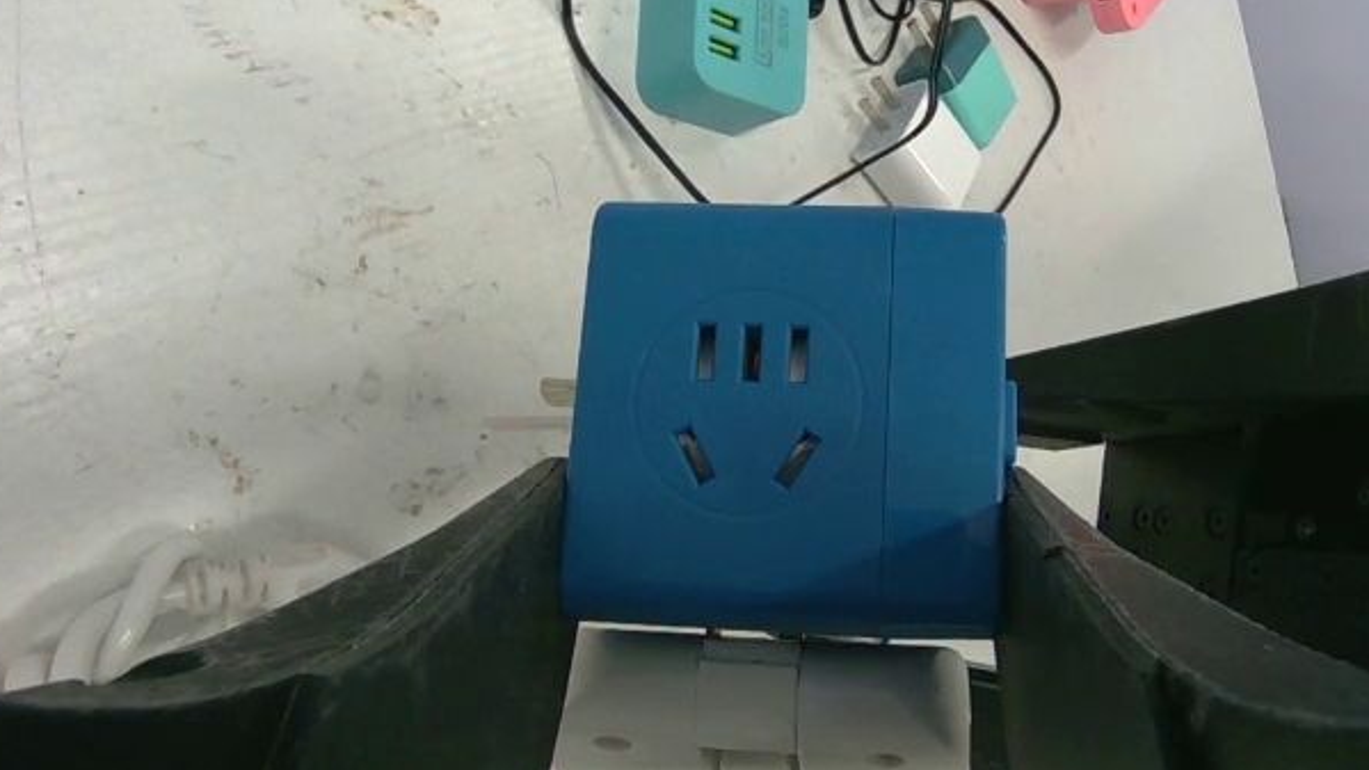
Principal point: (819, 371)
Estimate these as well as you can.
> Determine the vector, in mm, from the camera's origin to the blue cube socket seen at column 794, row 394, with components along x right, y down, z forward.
(-3, 3, 134)
